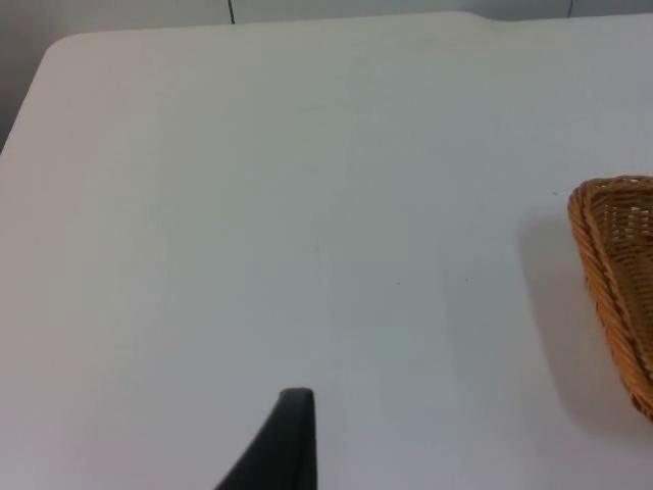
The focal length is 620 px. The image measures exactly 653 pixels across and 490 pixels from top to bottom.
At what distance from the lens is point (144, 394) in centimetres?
43.8

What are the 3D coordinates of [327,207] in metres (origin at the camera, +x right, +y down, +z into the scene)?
(-0.003, -0.043, 0.553)

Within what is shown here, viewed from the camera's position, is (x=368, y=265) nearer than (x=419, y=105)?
Yes

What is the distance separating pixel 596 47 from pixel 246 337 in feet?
1.714

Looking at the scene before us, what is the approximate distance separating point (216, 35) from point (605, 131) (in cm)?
44.8

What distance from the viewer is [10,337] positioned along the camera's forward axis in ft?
1.551

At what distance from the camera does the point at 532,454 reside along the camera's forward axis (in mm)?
402

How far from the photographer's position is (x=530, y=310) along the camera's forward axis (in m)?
0.474

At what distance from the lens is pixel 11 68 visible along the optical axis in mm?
811

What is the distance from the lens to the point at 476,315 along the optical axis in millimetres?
472

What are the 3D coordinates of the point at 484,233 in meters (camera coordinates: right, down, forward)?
(0.129, -0.019, 0.527)

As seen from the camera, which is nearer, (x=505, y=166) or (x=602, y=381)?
(x=602, y=381)

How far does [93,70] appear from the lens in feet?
2.319

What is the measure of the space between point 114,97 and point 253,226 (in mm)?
254

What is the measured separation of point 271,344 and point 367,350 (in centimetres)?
7.1

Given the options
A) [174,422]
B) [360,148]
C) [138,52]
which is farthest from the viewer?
[138,52]

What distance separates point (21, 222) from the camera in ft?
1.814
